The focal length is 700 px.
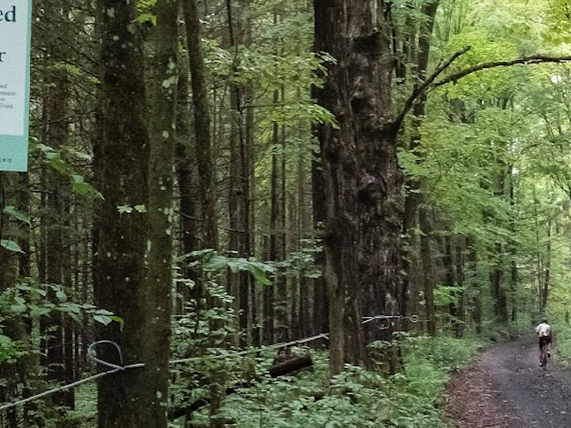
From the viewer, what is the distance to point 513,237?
30.9 m

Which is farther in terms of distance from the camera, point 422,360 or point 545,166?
point 545,166

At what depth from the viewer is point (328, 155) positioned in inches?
346

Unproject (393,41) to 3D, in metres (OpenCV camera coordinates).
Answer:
(2.95, -4.70, 19.06)

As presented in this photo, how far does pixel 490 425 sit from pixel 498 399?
11.6ft

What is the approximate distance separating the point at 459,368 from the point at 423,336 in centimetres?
283

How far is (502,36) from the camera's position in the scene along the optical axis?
80.2 ft

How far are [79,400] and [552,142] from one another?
67.3 ft

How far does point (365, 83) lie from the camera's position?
9.65 meters

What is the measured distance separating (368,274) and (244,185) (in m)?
5.83

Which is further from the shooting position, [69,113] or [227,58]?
[69,113]

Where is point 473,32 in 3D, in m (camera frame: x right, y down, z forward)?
(6.02, -5.78, 22.24)

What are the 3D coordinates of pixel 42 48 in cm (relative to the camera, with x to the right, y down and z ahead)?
(-364, -249, 1084)

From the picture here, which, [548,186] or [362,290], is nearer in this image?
[362,290]

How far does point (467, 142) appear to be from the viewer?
2113 cm

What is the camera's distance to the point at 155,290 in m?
5.56

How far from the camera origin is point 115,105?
585cm

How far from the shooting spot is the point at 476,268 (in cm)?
4154

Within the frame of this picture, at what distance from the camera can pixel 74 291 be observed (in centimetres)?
803

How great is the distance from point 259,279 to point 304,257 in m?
3.96

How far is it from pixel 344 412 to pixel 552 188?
42528 millimetres

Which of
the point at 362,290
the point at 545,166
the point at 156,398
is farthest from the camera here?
the point at 545,166

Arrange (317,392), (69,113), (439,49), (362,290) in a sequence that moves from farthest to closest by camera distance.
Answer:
(439,49) → (69,113) → (362,290) → (317,392)
